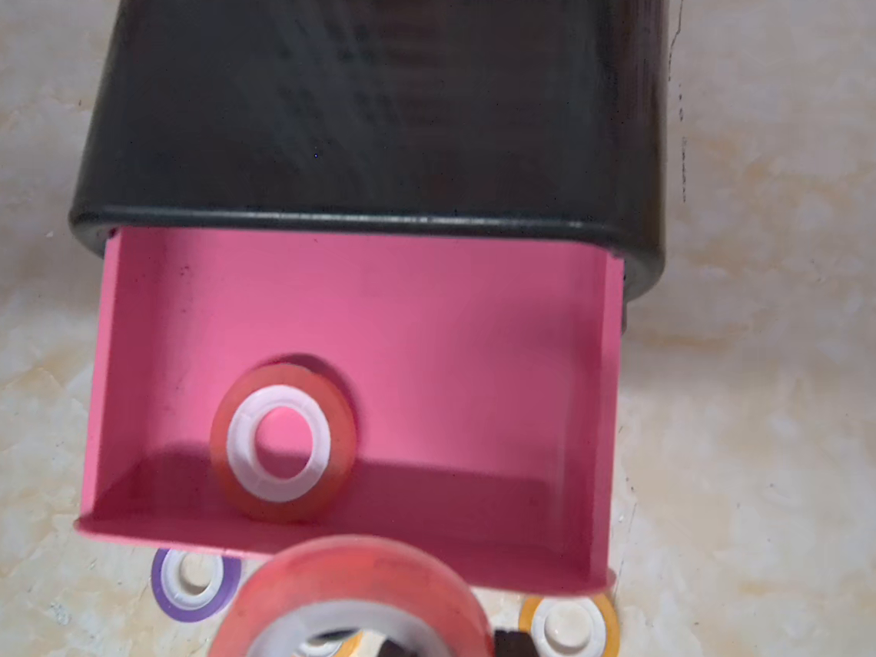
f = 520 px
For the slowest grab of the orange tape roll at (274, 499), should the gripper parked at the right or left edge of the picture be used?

right

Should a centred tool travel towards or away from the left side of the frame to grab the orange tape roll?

towards

